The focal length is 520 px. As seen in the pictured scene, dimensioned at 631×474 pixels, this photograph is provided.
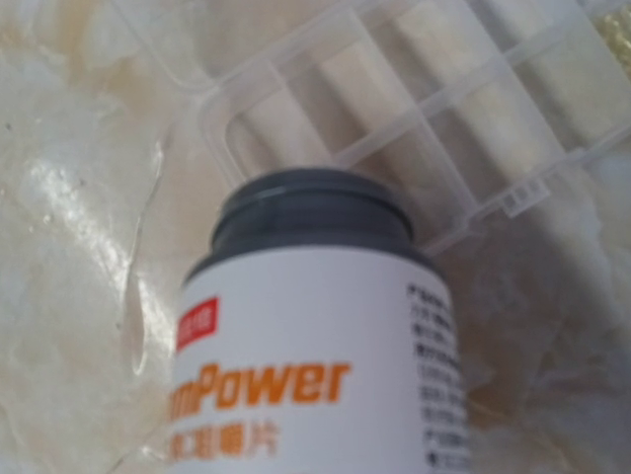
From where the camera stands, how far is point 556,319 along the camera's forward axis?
0.445 feet

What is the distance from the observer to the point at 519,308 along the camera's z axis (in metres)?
0.137

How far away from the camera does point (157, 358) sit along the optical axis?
154 mm

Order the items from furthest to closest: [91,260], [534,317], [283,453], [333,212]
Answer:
1. [91,260]
2. [534,317]
3. [333,212]
4. [283,453]

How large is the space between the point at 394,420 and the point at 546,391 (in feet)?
0.284

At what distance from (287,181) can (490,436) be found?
3.83 inches

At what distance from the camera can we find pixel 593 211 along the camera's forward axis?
0.134 m

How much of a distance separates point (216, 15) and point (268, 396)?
0.405ft

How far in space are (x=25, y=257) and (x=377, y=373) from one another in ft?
0.457

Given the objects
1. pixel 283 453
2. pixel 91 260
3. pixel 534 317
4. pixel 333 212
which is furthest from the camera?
pixel 91 260

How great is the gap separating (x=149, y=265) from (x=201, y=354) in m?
0.080

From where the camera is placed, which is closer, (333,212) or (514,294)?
(333,212)

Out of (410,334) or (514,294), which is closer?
(410,334)

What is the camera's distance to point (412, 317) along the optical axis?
0.266 ft

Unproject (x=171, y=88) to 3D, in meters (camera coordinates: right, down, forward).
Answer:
(-0.044, -0.046, 0.154)

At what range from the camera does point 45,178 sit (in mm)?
160

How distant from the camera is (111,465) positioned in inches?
6.14

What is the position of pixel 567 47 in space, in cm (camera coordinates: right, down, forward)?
(7.3, -5.5, 13.5)

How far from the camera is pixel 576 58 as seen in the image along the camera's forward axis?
0.135 m

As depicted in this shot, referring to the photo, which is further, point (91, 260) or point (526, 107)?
point (91, 260)

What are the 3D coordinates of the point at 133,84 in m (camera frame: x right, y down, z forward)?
(-0.058, -0.049, 0.156)

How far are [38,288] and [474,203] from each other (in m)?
0.141

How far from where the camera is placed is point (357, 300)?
0.079 m
